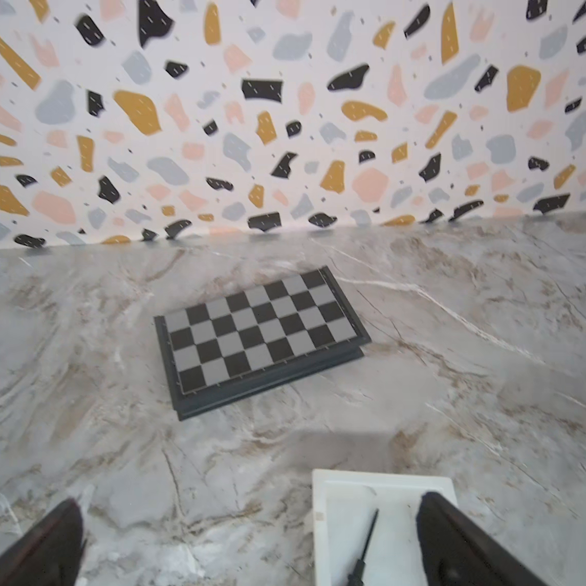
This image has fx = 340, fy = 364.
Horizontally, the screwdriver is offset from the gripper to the right.
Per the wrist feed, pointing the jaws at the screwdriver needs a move down.
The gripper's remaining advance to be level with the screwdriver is 118 millimeters.
